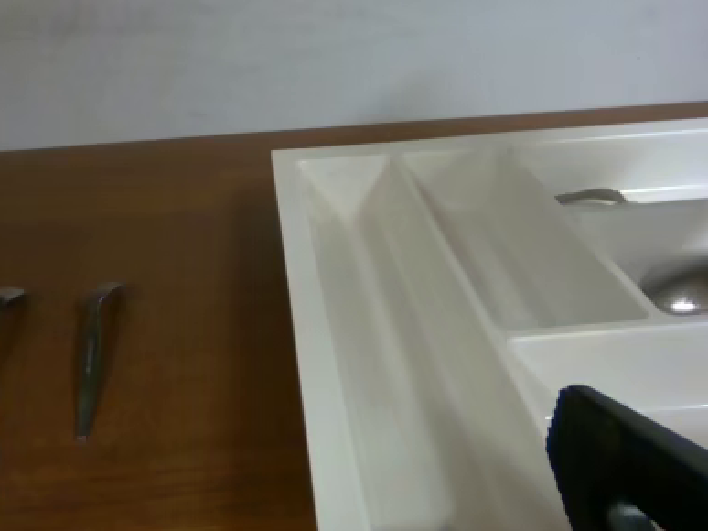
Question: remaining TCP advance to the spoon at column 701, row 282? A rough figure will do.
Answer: 24 cm.

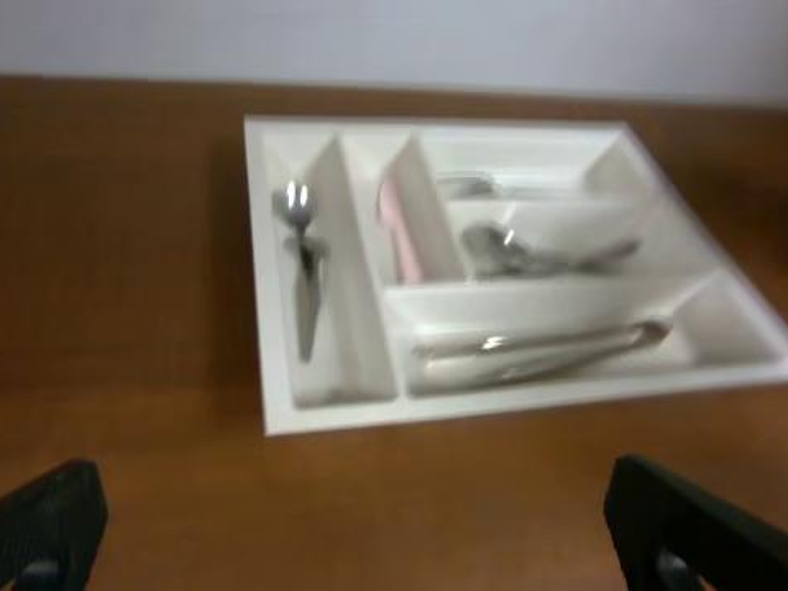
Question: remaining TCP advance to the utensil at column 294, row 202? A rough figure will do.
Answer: 43 cm.

